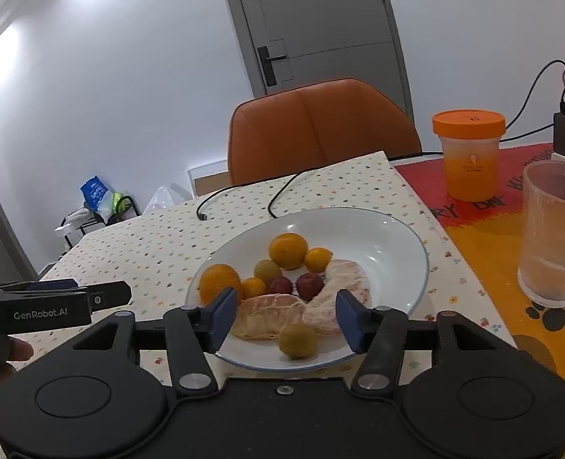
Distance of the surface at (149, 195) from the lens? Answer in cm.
I'd estimate 191.2cm.
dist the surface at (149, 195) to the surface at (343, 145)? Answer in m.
About 1.588m, straight-line.
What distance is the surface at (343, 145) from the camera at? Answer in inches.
28.5in or so.
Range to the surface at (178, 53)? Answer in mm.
Roughly 1480mm.
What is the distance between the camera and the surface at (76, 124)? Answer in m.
Depth: 1.670m.
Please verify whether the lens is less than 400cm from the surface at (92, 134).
yes
